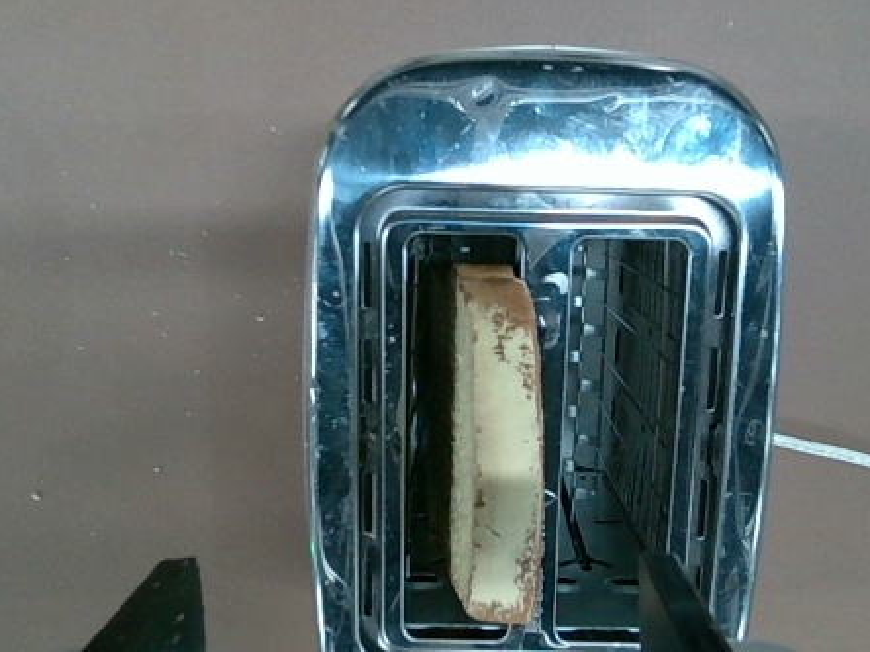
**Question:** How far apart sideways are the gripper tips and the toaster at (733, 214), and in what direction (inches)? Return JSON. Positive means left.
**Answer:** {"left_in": -4}

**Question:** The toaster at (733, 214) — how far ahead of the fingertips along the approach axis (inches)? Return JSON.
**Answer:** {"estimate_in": 3}

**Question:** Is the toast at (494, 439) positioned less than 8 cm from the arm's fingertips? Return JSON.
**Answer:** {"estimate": true}

